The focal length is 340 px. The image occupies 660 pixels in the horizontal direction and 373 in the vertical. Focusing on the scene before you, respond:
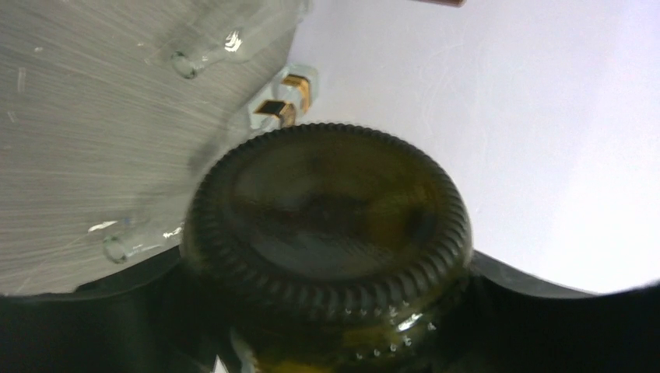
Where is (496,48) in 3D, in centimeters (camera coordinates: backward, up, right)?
(-54.5, 22.9, 27.4)

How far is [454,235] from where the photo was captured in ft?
0.285

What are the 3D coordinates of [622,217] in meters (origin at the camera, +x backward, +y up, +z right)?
(-0.499, -0.043, 0.440)

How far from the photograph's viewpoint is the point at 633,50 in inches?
19.70

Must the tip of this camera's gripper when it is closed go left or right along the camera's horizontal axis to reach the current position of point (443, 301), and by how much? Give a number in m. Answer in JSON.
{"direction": "right", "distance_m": 0.029}

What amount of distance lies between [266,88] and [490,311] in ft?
1.670

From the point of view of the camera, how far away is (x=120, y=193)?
13.31 inches

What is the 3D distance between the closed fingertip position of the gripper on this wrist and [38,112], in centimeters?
24.8

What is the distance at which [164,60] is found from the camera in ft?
1.125

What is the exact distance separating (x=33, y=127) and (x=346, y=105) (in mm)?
446

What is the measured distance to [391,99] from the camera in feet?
1.917

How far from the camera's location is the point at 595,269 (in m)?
0.506

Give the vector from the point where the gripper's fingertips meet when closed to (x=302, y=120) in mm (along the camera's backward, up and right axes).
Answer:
(-472, 145, -48)

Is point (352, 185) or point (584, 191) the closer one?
point (352, 185)

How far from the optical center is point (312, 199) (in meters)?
0.096

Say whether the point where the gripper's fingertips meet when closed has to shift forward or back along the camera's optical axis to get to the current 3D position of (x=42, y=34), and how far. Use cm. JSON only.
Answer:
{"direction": "forward", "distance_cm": 8.8}

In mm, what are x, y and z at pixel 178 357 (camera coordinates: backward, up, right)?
(-93, -47, -42)

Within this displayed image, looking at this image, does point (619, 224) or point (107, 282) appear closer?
point (107, 282)

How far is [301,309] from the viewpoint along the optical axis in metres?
0.070

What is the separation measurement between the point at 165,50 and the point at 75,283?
9.64 inches

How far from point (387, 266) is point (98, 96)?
0.314 meters

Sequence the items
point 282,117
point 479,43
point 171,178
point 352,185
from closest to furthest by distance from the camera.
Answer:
1. point 352,185
2. point 171,178
3. point 282,117
4. point 479,43

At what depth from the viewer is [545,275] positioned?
0.522m

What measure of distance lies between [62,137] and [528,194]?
594mm

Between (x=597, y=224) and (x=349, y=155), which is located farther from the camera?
(x=597, y=224)

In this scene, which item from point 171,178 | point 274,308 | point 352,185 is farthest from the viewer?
point 171,178

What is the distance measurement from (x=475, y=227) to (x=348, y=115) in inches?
11.30
